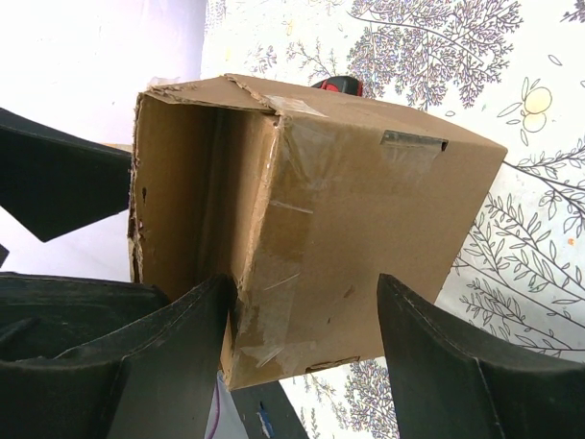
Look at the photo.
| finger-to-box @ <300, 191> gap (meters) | 0.051 |
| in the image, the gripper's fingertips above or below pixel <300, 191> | below |
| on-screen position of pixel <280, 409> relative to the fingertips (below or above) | below |
